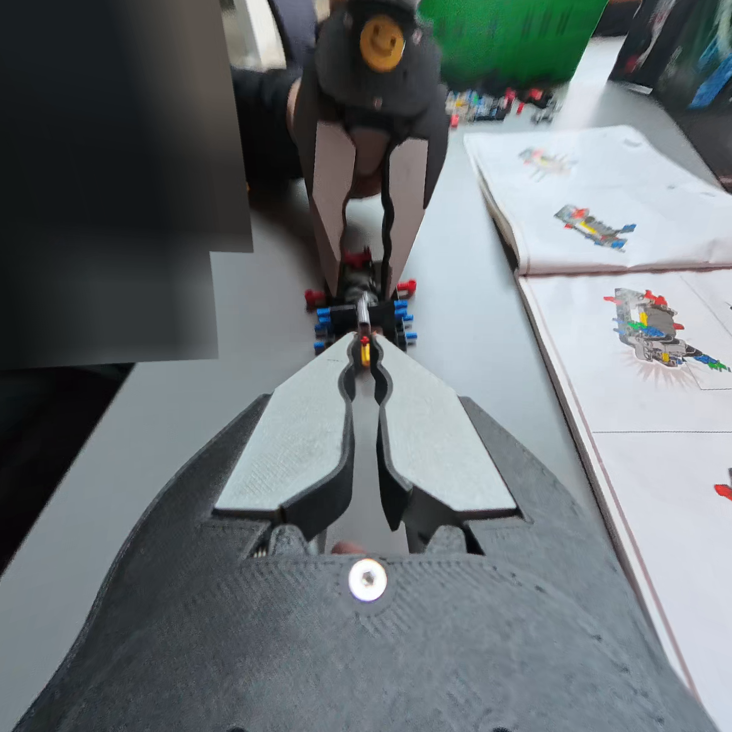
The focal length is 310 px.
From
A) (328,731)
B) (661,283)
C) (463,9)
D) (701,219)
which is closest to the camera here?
(328,731)

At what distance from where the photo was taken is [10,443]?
20.4 cm

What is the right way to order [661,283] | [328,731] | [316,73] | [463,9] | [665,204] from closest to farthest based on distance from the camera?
1. [328,731]
2. [316,73]
3. [661,283]
4. [665,204]
5. [463,9]

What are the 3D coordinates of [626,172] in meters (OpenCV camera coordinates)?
(0.267, -0.198, 0.318)

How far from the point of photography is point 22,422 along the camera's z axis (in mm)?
208

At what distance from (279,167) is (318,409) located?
32.1cm

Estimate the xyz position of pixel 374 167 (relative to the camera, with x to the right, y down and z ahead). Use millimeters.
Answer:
(7, -145, 228)

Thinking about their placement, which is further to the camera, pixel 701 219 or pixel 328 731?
pixel 701 219

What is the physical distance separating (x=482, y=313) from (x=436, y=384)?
152 mm

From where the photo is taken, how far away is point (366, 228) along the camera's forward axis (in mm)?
302

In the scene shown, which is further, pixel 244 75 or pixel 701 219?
pixel 244 75

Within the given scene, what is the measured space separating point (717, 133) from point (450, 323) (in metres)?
0.367

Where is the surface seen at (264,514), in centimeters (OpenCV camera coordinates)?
(-2.1, 3.0, 6.3)

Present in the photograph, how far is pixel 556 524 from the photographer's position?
0.203 ft

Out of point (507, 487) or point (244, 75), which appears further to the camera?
point (244, 75)

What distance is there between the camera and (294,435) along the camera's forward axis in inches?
3.20

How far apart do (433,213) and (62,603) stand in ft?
1.226

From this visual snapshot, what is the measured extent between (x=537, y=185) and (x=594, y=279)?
5.55 inches

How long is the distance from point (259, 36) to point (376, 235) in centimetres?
447.6

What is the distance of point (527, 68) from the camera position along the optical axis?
1.536 ft

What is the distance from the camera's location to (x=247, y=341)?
9.14 inches

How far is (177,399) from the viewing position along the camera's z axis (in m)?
0.208

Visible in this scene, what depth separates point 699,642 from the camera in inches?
4.76
